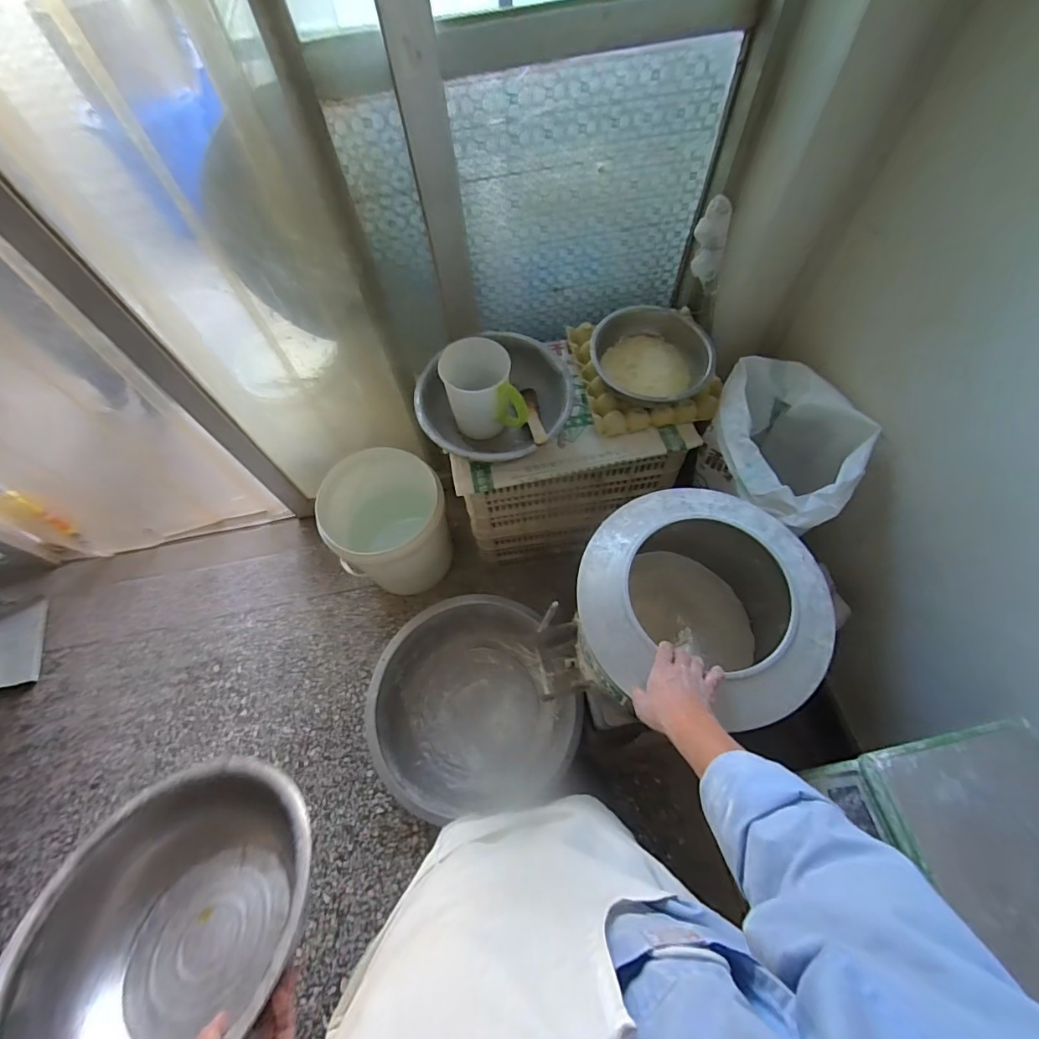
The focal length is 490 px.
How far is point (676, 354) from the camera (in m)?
0.93
